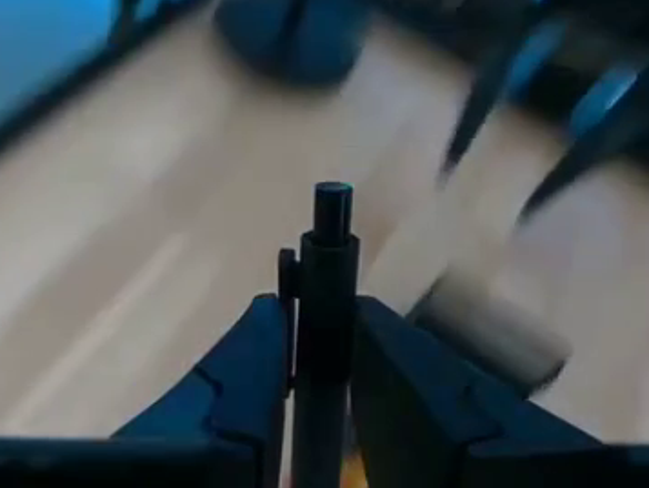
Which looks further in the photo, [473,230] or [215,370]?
[473,230]

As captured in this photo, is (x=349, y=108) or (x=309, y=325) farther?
(x=349, y=108)

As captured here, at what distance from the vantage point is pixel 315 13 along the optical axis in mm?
595

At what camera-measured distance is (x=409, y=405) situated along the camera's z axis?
2.82 inches

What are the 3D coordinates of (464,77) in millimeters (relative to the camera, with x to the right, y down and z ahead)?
(149, -180, 649)

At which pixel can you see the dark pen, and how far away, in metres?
(328, 319), 0.105 metres

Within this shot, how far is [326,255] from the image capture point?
103 millimetres

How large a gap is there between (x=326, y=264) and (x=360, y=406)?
0.025 metres

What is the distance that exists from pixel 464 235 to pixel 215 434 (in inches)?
19.11

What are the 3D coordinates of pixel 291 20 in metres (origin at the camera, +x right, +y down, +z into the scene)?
(-0.033, -0.220, 0.573)

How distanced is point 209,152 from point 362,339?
427 millimetres

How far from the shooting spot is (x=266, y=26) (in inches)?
22.17

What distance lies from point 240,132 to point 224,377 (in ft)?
1.519

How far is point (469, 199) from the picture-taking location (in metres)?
0.551

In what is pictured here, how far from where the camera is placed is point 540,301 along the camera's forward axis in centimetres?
51.3

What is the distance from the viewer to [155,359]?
0.385 metres

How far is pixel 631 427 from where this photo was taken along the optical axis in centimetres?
47.6
